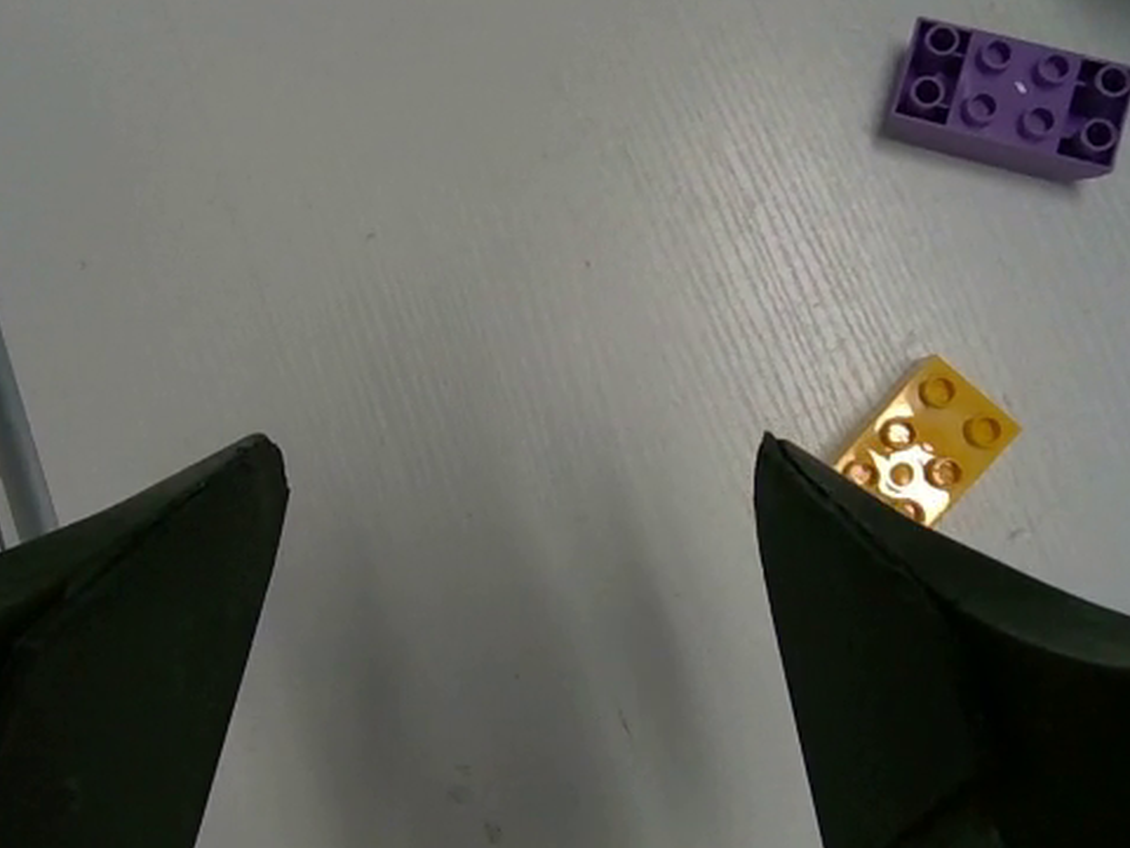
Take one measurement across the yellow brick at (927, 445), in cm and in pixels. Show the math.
True size: about 3.2 cm
Edge pixels: (883, 407), (972, 484)
Size in pixels = sqrt((972 - 883)^2 + (484 - 407)^2) = 118 px
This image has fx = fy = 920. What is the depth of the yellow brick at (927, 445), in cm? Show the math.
Distance = focal length * true size / size in pixels = 920 * 3.2 / 118 = 24.9 cm
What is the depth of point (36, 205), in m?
0.319
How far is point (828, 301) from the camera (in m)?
0.281
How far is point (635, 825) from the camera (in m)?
0.274
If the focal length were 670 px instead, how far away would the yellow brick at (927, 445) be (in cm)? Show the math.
Distance = focal length * true size / size in pixels = 670 * 3.2 / 118 = 18.2 cm
